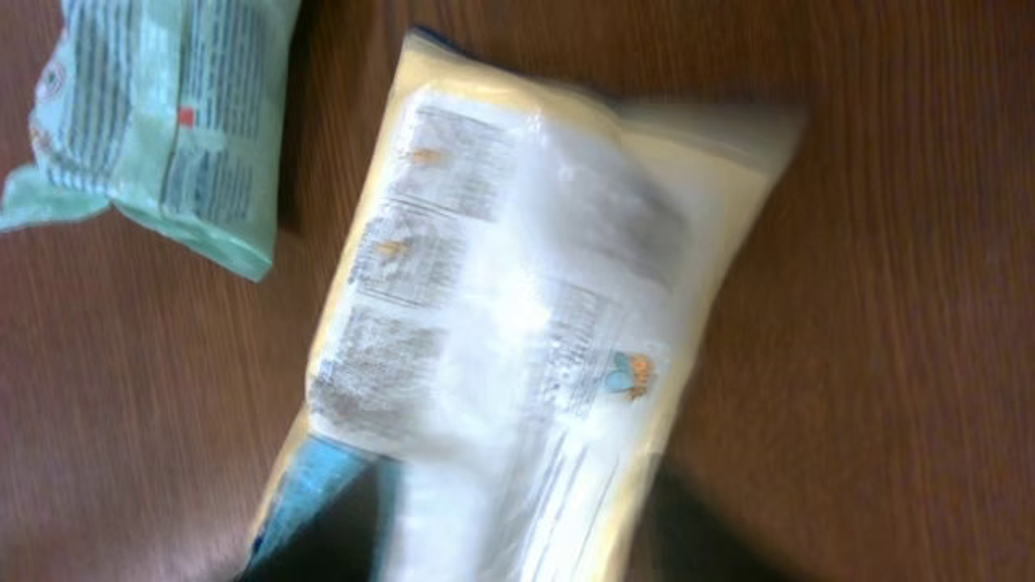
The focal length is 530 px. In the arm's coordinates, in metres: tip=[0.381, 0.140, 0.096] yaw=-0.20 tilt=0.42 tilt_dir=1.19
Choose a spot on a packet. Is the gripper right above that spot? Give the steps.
Packet: pixel (156, 118)
Spot straight below the gripper: (494, 390)
Error right in the image ~ -0.106 m
Error up in the image ~ 0.087 m
Image right, in the arm's axes = (cos(yaw), sin(yaw)) = (cos(-0.20), sin(-0.20)) = (0.980, -0.199)
Image up, in the arm's axes = (-sin(yaw), cos(yaw)) = (0.199, 0.980)
Move = error right * image right + error up * image up = -0.106 * (0.980, -0.199) + 0.087 * (0.199, 0.980) = (-0.087, 0.106) m
Target = tip + move = (0.381, 0.140) + (-0.087, 0.106) = (0.294, 0.246) m
Distance to move = sqrt((-0.087)**2 + 0.106**2) = 0.137 m
Lined up (within 0.02 m)? 0.137 >= 0.02, so no
